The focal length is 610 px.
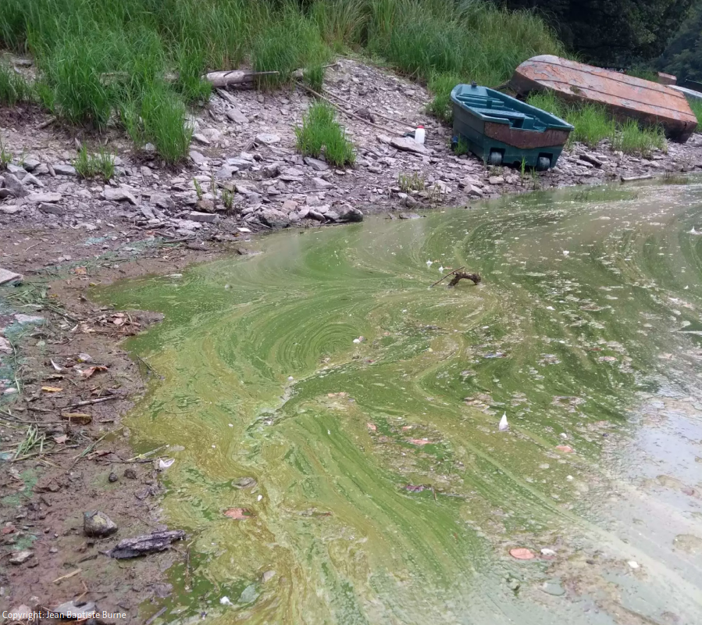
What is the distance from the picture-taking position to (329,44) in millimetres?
7926

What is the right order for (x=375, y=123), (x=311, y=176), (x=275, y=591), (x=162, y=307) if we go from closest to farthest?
(x=275, y=591)
(x=162, y=307)
(x=311, y=176)
(x=375, y=123)

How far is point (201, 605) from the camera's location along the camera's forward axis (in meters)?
1.16

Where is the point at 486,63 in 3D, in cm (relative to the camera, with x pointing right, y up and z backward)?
(192, 352, -859)

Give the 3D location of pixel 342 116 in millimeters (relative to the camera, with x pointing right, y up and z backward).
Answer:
(-91, 2078, -6426)

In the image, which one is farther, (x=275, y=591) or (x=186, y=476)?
(x=186, y=476)

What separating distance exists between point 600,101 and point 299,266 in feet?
21.6

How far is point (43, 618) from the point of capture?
1.13 metres

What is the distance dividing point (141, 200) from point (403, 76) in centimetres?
507

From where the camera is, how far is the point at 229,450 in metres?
1.67

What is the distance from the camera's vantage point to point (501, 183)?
582 cm

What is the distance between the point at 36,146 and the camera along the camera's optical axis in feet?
14.5

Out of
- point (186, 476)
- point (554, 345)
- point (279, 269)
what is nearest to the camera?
point (186, 476)

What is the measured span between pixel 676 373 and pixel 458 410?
0.79 meters

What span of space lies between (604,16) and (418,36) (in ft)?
24.6

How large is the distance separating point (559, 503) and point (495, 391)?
563mm

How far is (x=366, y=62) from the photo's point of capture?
800 centimetres

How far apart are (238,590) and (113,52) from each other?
509 centimetres

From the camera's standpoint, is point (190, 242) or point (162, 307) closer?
point (162, 307)

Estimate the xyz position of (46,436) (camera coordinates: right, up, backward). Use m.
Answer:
(-0.84, -0.34, -1.68)

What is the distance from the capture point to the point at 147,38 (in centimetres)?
554

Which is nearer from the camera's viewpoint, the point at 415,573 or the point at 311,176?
the point at 415,573

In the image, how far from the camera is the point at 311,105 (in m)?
6.14
